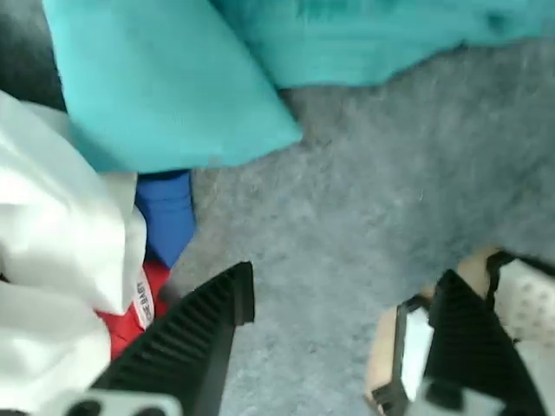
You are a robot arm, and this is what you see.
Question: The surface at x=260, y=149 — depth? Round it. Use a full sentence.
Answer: The distance between the lens and the surface at x=260, y=149 is 17 cm.

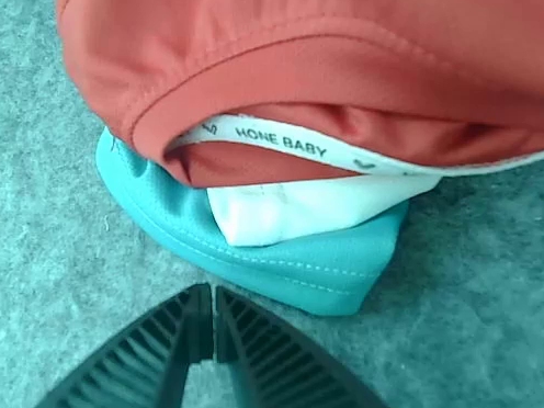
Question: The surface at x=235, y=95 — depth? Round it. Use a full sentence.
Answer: The distance between the lens and the surface at x=235, y=95 is 10 cm.

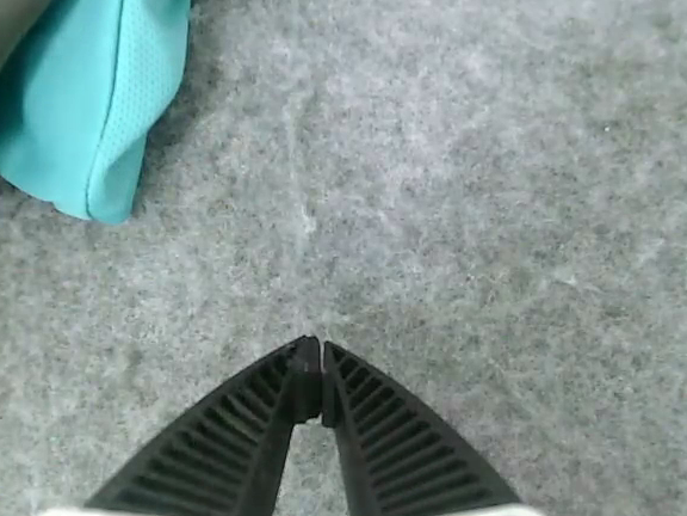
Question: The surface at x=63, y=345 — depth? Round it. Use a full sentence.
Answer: The distance between the lens and the surface at x=63, y=345 is 17 cm.

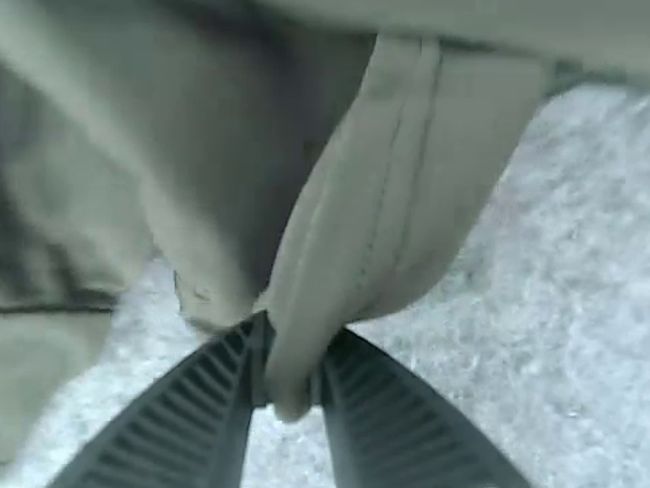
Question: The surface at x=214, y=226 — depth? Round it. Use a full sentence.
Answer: The distance between the lens and the surface at x=214, y=226 is 17 cm.

